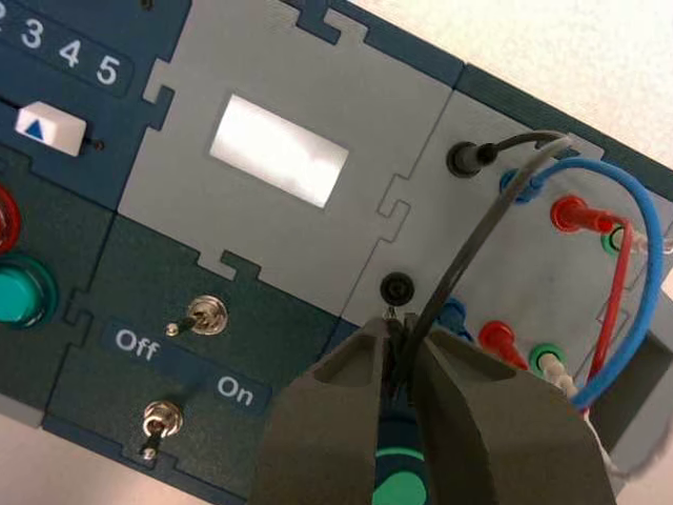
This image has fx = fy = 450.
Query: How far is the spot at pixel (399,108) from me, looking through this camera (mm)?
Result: 168 mm from the camera.
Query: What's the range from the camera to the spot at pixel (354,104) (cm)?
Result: 17 cm, roughly.
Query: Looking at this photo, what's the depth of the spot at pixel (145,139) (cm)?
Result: I'd say 18 cm.
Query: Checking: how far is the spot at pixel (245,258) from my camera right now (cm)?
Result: 19 cm.
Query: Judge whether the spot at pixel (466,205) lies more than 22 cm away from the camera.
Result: No.
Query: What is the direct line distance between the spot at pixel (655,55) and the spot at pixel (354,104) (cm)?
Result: Roughly 19 cm in a straight line.
